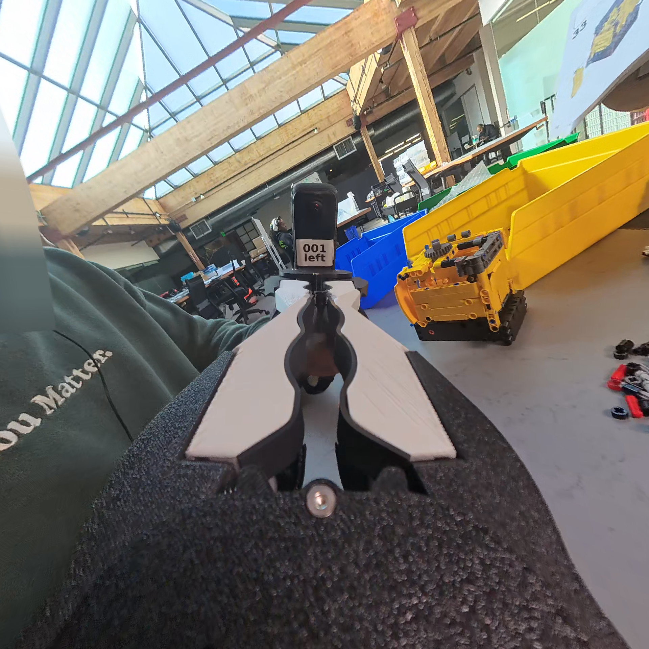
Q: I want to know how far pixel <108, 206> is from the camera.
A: 460.0 cm
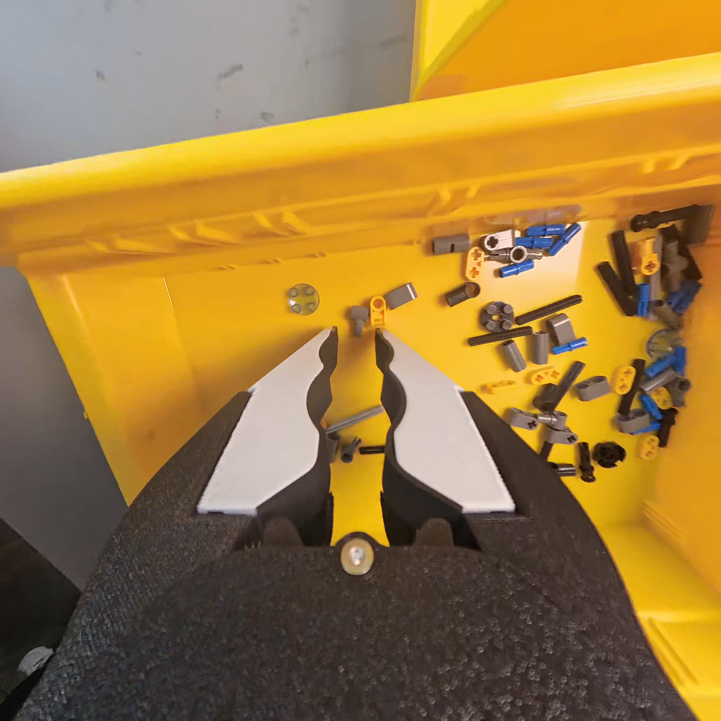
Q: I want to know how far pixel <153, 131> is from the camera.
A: 13.8 cm
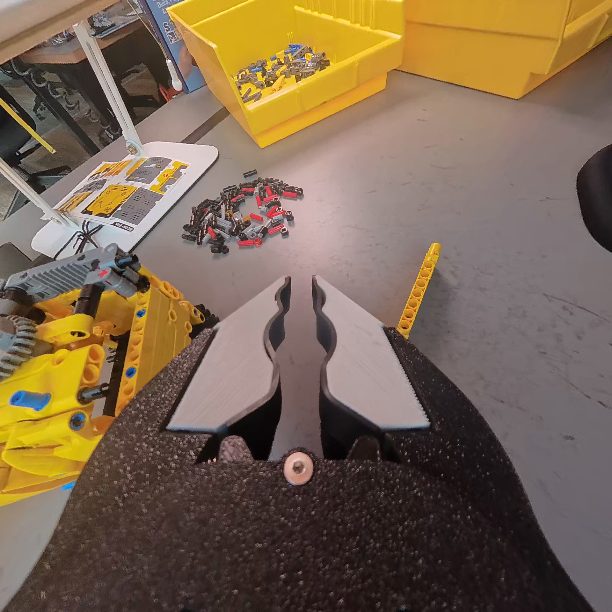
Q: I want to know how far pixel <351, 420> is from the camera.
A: 6.8 cm
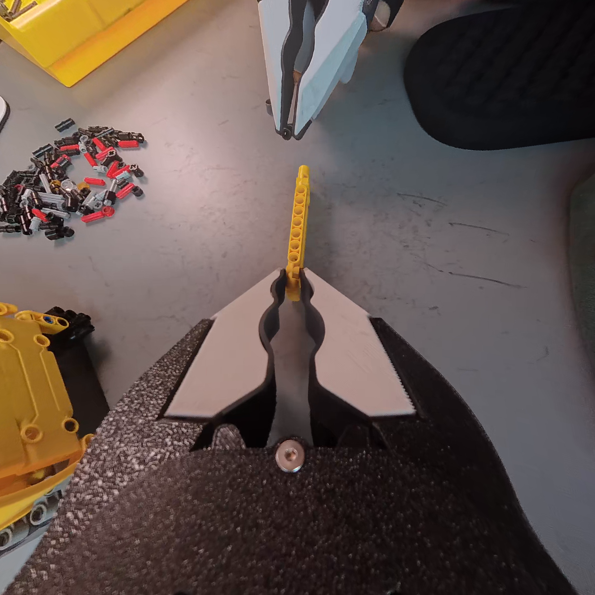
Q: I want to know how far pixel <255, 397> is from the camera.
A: 6.8 cm
